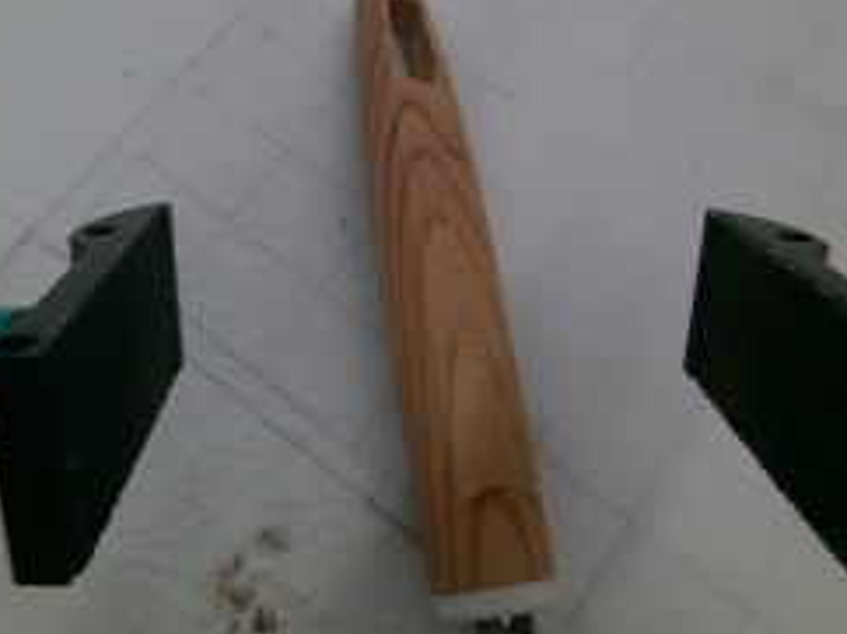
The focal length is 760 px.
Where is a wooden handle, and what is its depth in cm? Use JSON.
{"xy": [470, 446], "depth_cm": 12.0}
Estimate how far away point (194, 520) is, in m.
0.134
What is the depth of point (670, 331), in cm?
14.8
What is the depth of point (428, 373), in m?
0.126
